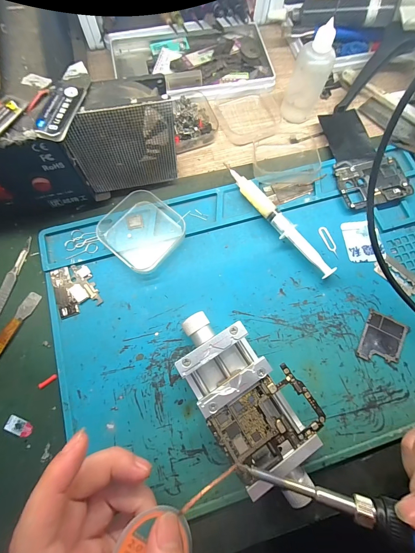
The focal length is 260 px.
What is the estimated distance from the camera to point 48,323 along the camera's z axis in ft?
0.70

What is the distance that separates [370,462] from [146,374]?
18.4 centimetres

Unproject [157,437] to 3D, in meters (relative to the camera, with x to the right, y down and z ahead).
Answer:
(-0.038, 0.121, 0.195)

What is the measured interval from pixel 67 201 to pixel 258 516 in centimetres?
29.4

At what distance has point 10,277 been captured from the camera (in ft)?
0.74

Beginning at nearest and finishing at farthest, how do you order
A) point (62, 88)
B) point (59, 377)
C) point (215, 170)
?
point (62, 88)
point (59, 377)
point (215, 170)

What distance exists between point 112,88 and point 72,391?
0.732 ft

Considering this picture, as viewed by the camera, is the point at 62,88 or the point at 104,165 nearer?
the point at 62,88

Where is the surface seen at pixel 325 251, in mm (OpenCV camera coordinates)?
(110, -24, 242)

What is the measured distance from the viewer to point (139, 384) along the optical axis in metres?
0.20

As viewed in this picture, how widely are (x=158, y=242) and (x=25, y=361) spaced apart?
14.4 centimetres

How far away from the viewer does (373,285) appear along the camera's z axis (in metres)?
0.23

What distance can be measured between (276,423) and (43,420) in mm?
174

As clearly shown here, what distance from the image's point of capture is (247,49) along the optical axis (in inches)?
12.31

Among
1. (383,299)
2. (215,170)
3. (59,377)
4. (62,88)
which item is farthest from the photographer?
(215,170)

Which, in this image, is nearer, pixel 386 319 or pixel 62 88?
pixel 62 88

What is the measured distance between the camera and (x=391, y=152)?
0.27 meters

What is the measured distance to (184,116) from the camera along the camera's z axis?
0.861 feet

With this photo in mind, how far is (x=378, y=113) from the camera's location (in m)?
0.29

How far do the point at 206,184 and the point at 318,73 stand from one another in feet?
0.47

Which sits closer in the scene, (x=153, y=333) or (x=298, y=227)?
(x=153, y=333)

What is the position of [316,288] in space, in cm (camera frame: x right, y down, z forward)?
(9.8, 1.0, 23.1)

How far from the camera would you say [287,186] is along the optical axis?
0.26 metres
